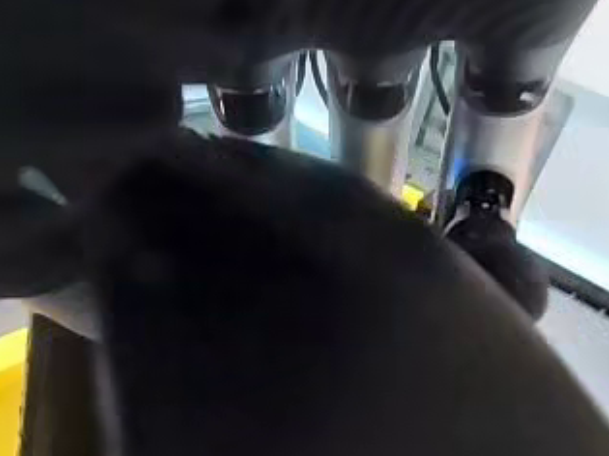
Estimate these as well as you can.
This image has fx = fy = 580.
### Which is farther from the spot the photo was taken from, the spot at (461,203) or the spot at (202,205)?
The spot at (461,203)

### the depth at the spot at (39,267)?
About 7.5 centimetres

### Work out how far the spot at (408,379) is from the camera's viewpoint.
About 6.1 centimetres

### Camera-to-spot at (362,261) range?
About 7.5 centimetres

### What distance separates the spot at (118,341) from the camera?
About 7.1 centimetres

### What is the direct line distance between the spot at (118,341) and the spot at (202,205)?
About 2.0 centimetres

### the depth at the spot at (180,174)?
About 7.8 centimetres

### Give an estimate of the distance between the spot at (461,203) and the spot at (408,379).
About 7.9 centimetres

